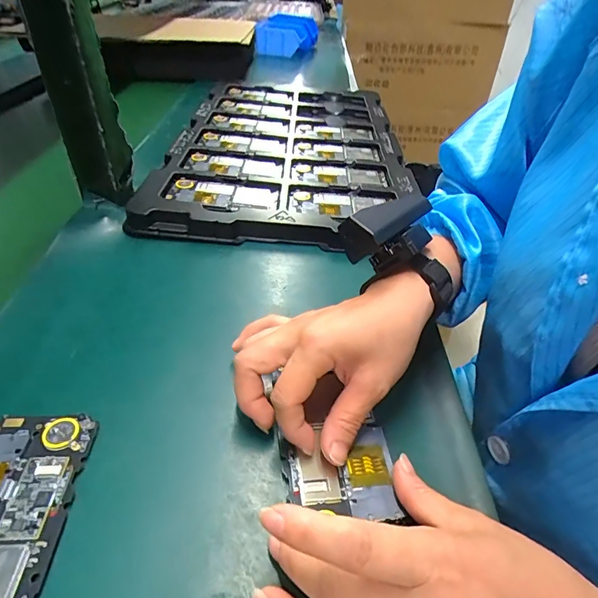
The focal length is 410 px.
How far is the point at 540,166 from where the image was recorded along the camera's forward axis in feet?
0.81

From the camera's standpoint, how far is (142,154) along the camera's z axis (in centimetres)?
60.5

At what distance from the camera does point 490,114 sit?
1.120 feet

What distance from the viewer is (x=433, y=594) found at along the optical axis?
158 mm

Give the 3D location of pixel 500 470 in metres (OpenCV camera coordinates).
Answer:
(0.141, 0.120, 0.286)

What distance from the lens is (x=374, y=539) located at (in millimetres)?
162

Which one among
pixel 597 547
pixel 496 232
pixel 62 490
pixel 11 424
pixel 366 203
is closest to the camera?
pixel 597 547

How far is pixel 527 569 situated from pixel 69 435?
0.817 ft

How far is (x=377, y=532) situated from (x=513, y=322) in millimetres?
148

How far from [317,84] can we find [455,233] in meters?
1.18

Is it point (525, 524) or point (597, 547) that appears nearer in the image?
point (597, 547)

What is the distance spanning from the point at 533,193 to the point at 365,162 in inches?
14.89

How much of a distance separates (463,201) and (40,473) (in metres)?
0.33

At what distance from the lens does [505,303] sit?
0.25 meters

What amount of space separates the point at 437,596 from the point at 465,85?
169.8 centimetres

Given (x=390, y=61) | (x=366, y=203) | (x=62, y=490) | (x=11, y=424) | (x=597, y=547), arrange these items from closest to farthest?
(x=597, y=547) → (x=62, y=490) → (x=11, y=424) → (x=366, y=203) → (x=390, y=61)

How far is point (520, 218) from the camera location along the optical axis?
0.836 ft

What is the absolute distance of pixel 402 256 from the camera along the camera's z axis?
0.921 feet

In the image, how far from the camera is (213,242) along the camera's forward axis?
0.43 m

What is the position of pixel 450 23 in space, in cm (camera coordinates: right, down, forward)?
(51.6, -93.4, 139.3)

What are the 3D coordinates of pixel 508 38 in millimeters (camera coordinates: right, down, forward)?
(709, -880, 1388)

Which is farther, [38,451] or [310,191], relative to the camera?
[310,191]
